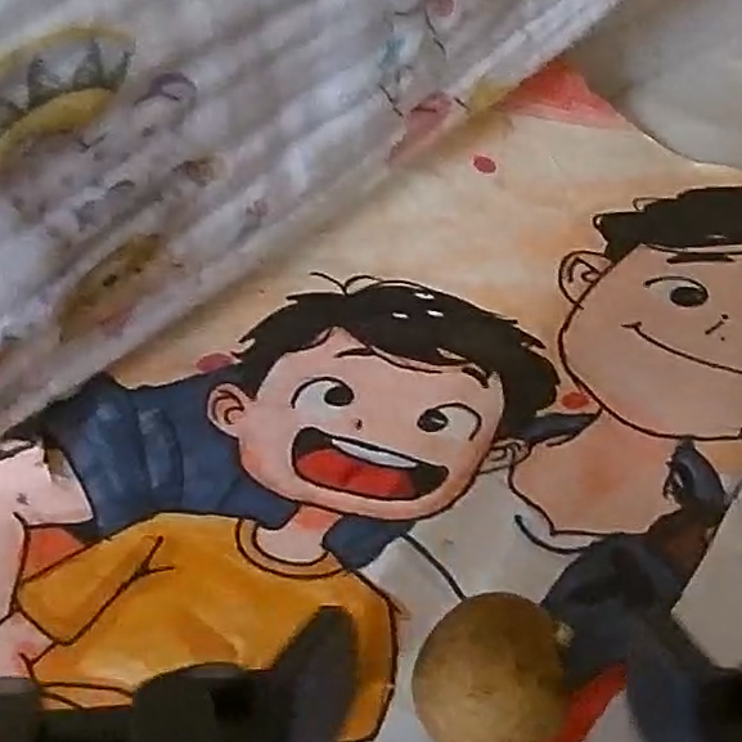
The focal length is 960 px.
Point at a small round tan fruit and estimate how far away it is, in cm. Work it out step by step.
Location: (485, 680)
Endpoints: (413, 691), (563, 667)
Apparent span = sqrt((563 - 413)^2 + (691 - 667)^2) = 152 px
Physical span: about 2.5 cm
Distance = focal length * physical span / apparent span = 960 * 2.5 / 152 = 15.8 cm
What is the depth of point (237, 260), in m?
0.21
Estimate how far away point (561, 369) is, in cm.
23.4
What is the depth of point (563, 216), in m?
0.28
